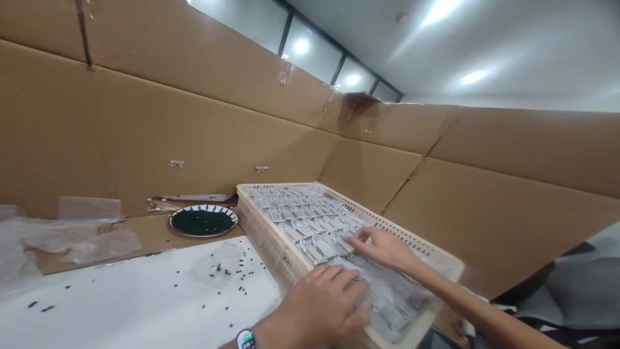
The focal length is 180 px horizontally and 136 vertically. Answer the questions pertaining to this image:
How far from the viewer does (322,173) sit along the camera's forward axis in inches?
33.88

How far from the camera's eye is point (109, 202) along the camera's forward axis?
1.288 feet

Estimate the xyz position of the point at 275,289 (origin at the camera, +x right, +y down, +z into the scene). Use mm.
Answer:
(-77, 341, 364)

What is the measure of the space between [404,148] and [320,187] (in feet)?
1.287

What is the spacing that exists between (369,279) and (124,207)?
64.3 cm

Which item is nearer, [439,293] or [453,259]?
[439,293]

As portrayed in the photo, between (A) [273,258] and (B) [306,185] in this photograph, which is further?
(B) [306,185]

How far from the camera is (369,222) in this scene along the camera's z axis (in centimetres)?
67.4

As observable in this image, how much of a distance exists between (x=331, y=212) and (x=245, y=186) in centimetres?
32.3

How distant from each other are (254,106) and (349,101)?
1.308 ft

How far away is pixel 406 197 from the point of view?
2.065 feet

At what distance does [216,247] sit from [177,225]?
0.453 ft

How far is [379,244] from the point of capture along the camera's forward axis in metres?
0.350

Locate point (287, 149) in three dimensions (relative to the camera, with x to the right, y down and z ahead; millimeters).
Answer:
(-87, -122, 677)

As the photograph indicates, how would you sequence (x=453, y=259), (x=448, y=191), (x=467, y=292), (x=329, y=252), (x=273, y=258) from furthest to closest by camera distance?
1. (x=448, y=191)
2. (x=453, y=259)
3. (x=273, y=258)
4. (x=329, y=252)
5. (x=467, y=292)

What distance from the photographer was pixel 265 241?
448 millimetres

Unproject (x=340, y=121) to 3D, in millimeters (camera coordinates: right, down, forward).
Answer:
(122, -283, 760)

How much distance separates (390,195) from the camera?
66.4cm

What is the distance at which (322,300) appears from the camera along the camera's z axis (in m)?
0.235

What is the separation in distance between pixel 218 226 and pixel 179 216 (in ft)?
0.400

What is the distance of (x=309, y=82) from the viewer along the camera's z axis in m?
0.570

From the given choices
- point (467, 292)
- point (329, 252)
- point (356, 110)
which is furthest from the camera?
point (356, 110)

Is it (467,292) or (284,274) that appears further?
(284,274)
